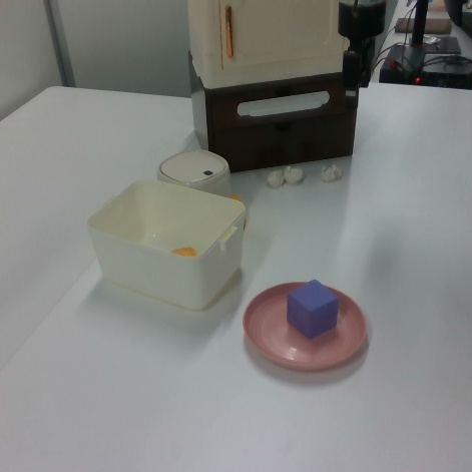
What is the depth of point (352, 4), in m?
0.969
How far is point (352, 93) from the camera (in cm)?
103.0
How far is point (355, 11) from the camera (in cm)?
97.1
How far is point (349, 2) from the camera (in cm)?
95.8
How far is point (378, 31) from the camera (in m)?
0.988
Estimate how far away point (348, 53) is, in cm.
98.2
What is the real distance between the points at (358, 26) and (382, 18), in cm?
4.2
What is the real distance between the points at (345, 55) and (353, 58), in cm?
1.4
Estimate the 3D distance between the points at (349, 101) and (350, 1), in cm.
16.2
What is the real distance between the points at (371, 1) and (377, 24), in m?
0.044
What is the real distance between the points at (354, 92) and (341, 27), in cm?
10.7
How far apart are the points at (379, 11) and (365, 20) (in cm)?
2.6
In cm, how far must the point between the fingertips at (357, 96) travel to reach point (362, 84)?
4.4
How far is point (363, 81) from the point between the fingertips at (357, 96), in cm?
4.5
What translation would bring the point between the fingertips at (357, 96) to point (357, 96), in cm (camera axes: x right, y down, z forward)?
-1.3, 1.2, -5.2
